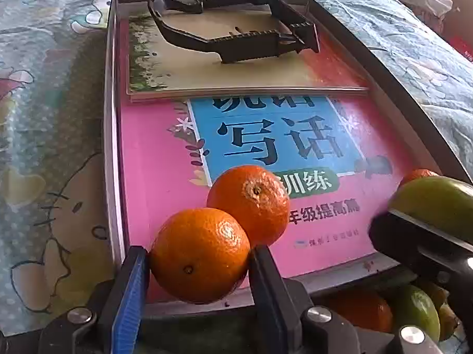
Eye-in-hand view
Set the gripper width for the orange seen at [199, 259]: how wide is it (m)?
0.038m

